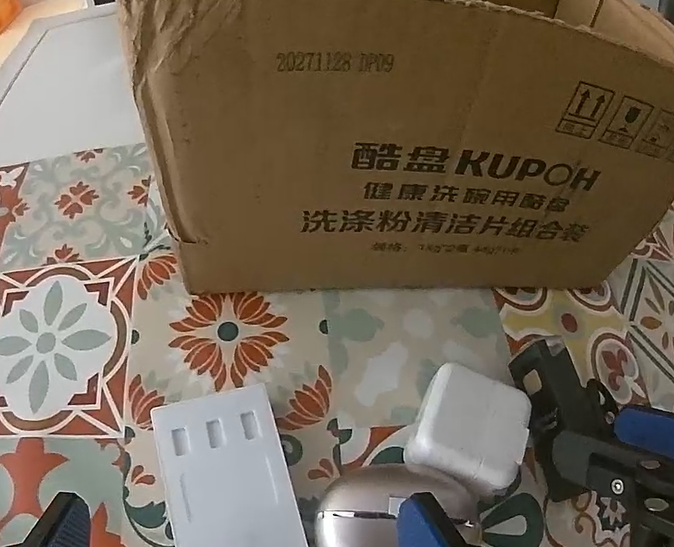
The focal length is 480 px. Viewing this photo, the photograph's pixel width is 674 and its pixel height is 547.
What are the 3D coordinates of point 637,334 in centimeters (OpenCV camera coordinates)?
(18.5, 2.5, 24.7)

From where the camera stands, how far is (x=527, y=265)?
0.226 m

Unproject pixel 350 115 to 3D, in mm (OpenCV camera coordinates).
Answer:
(6, -49, 143)

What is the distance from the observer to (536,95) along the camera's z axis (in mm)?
139

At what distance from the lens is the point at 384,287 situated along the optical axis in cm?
23.7

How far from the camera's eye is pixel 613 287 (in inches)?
10.42

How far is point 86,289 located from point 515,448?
8.35 inches

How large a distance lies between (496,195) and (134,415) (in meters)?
0.175

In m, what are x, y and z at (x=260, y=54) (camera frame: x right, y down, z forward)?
(-0.018, -0.061, 0.120)

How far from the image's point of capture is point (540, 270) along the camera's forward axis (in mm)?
233

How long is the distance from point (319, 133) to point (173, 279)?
0.120 meters

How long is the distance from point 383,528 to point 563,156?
14.9cm

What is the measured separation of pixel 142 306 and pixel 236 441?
0.088 metres

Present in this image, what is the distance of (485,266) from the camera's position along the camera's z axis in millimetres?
223

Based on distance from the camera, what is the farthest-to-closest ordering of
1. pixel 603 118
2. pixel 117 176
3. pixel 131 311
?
1. pixel 117 176
2. pixel 131 311
3. pixel 603 118

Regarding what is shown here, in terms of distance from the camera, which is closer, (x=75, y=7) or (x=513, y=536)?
(x=513, y=536)

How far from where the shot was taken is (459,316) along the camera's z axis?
0.767 ft

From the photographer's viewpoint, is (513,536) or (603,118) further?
(513,536)

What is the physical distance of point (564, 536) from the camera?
0.575 feet

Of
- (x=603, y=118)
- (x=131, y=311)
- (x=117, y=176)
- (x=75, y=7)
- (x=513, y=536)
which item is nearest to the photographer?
(x=603, y=118)

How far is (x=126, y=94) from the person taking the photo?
32.5 centimetres

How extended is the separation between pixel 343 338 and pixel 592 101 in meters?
0.148

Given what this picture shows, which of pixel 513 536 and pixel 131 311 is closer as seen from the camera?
pixel 513 536
